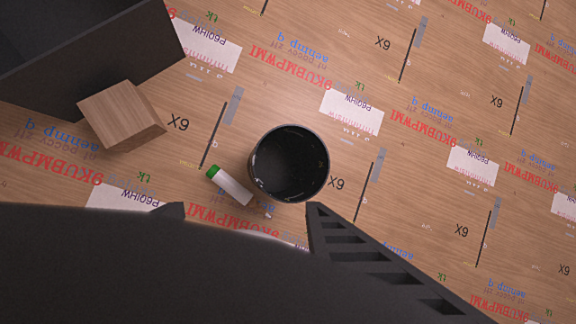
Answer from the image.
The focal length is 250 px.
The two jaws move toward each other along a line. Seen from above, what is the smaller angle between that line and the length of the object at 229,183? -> 40°
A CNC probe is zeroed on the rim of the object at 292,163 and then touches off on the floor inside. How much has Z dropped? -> 93 millimeters
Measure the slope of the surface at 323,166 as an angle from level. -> 89°
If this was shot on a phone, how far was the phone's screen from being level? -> 12°
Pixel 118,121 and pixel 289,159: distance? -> 173 millimeters
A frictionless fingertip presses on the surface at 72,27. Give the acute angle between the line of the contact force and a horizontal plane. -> 90°
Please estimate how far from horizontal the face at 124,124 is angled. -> 0°
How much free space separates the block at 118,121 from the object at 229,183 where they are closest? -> 61 millimeters
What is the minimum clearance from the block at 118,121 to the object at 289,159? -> 91 millimeters
